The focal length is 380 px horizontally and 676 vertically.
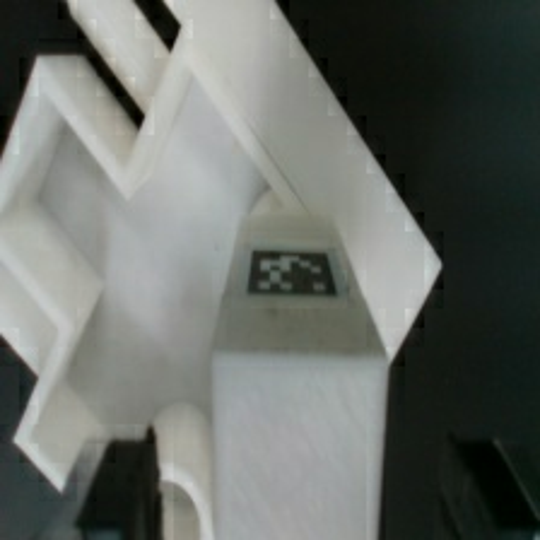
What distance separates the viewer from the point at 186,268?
0.157 metres

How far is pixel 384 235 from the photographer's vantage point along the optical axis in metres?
0.125

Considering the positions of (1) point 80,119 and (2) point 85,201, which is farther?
(2) point 85,201

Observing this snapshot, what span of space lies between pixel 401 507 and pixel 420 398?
1.27 inches

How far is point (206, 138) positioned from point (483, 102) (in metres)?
0.108

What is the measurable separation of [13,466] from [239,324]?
6.00 inches

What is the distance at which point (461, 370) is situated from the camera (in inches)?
6.58

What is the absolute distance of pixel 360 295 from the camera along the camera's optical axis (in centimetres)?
8.6

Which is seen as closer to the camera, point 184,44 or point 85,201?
point 184,44

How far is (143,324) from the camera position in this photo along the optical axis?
0.160 metres

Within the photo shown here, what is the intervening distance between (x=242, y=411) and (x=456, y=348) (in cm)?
12.9

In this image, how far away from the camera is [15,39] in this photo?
142 mm

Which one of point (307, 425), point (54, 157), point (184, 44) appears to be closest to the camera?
point (307, 425)

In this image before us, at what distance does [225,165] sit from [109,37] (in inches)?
1.84

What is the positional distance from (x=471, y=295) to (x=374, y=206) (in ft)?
0.215

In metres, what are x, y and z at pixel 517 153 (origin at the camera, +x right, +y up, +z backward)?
(0.097, 0.025, -0.152)

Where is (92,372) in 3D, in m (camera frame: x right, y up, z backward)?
(-0.077, -0.026, -0.163)

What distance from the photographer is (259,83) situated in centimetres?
11.9

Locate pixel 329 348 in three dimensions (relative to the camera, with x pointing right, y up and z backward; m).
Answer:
(0.010, -0.008, -0.069)

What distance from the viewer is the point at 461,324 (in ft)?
0.536

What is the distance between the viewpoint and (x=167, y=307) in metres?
0.159

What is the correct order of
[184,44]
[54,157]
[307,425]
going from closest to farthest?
[307,425], [184,44], [54,157]

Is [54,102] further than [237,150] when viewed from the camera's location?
No
